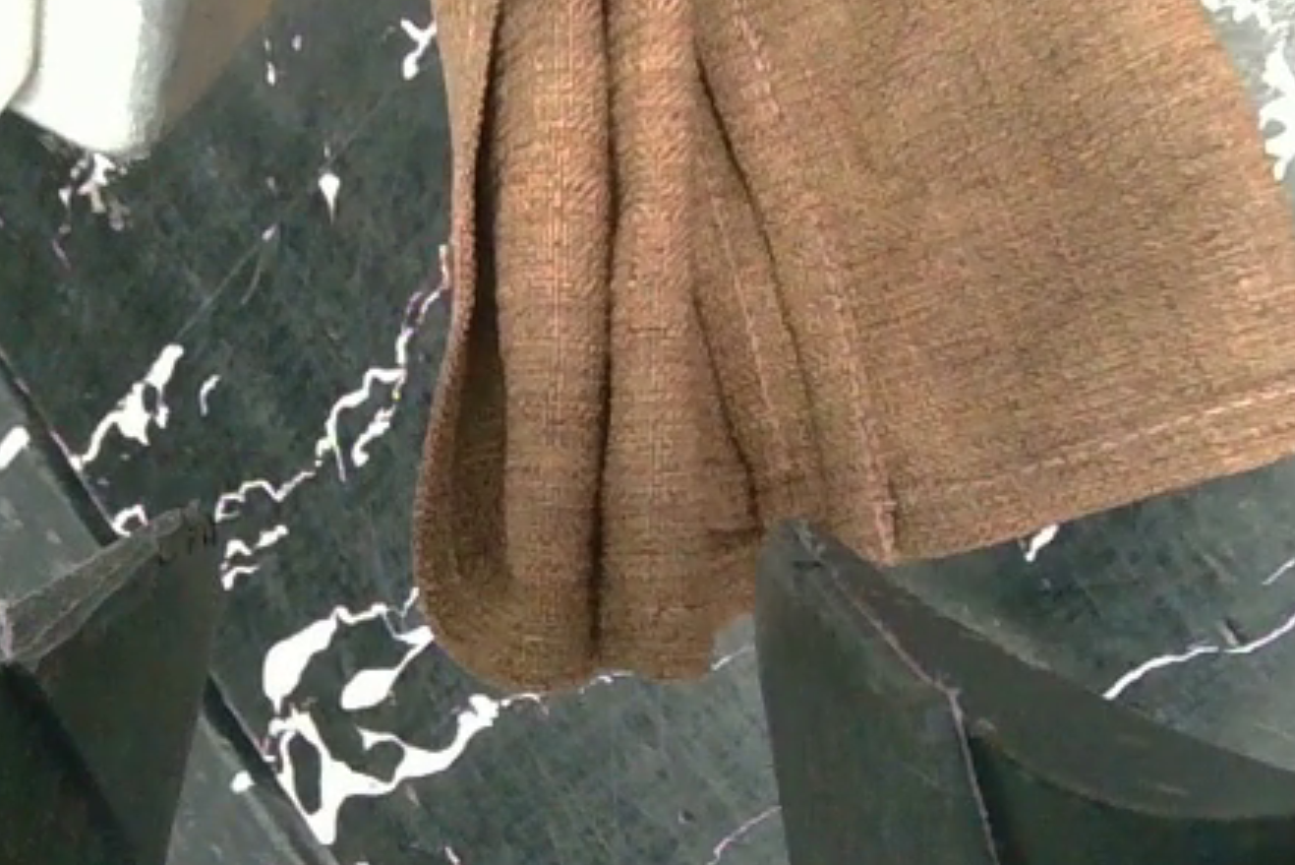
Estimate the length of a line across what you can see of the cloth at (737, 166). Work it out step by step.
Physical size ≈ 10.2 cm
Edge pixels: (453, 179), (1257, 143)
Size in pixels = √((1257 - 453)² + (179 - 143)²) = 805 px
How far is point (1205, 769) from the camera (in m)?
0.07
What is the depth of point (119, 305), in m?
0.28
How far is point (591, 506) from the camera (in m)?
0.16
